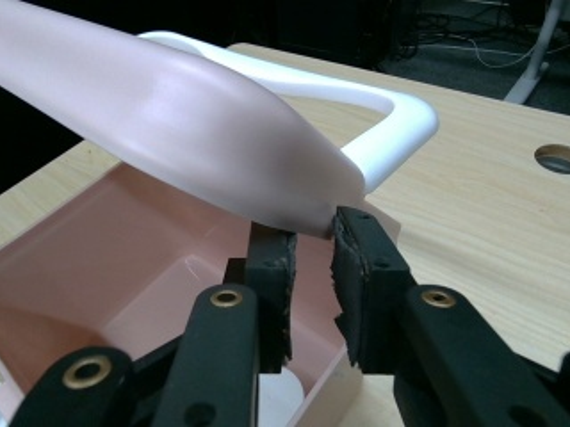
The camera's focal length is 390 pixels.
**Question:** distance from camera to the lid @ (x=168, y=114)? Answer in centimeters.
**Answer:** 7.6 centimeters

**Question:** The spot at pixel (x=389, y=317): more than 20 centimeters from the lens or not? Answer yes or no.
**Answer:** No

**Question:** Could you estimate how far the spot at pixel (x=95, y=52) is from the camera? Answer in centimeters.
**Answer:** 8.5 centimeters

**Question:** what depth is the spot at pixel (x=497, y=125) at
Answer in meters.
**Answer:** 0.468 meters

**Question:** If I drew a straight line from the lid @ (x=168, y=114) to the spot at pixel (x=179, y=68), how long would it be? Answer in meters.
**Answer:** 0.010 meters

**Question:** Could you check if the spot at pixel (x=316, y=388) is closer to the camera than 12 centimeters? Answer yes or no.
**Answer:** No

